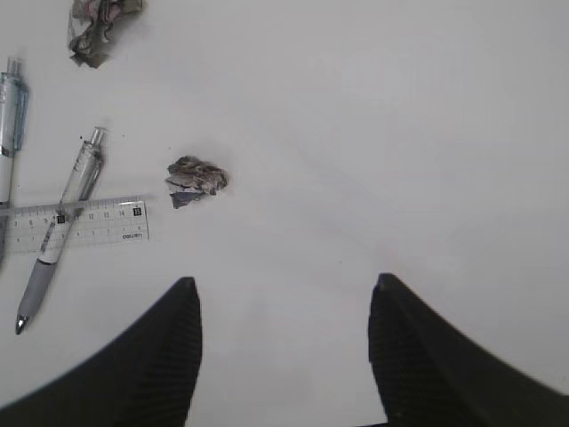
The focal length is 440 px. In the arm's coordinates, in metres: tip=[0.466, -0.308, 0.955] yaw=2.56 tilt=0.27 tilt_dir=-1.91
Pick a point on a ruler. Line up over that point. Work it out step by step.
Ruler: pixel (117, 220)
Spot straight below the gripper: (294, 193)
Gap right in the picture ≈ -0.115 m
Gap up in the picture ≈ -0.017 m
Picture right, in the arm's axes = (cos(yaw), sin(yaw)) = (cos(2.56), sin(2.56)) = (-0.836, 0.549)
Picture up, in the arm's axes = (-sin(yaw), cos(yaw)) = (-0.549, -0.836)
Move = gap right × picture right + gap up × picture up = -0.115 × (-0.836, 0.549) + (-0.017) × (-0.549, -0.836) = (0.105, -0.049) m
New position = tip + move = (0.466, -0.308) + (0.105, -0.049) = (0.571, -0.357) m
Distance to move = √(0.105² + (-0.049)²) = 0.116 m
Lined up already (within 0.02 m)? 0.116 ≥ 0.02, so no
